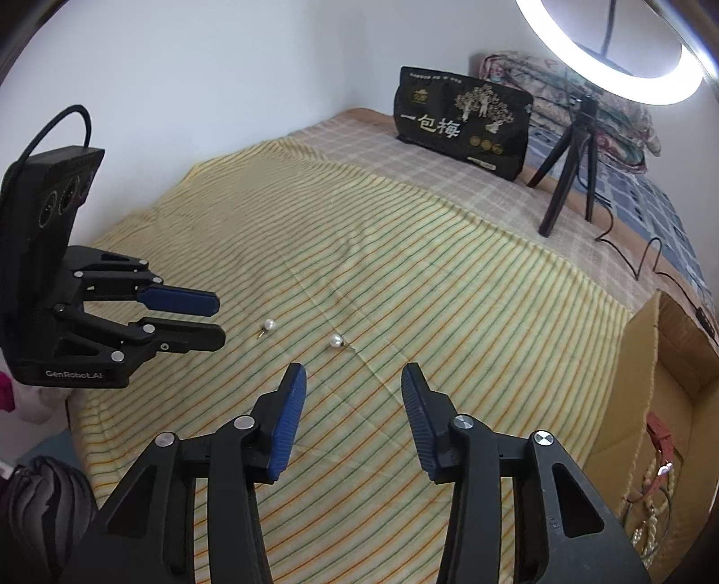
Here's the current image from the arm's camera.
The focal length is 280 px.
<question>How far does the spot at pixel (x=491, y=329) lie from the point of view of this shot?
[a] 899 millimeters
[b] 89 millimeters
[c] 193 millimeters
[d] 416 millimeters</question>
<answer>c</answer>
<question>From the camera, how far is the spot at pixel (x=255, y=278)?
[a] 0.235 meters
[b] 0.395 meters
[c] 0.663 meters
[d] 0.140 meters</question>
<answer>a</answer>
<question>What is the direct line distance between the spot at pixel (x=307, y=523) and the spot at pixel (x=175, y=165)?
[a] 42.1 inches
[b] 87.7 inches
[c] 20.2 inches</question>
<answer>c</answer>
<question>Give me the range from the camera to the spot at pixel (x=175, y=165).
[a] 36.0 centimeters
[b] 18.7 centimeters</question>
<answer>a</answer>
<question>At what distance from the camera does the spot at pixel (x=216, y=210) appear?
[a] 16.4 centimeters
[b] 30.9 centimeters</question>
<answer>b</answer>
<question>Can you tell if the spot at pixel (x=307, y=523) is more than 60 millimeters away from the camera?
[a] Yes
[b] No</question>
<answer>a</answer>
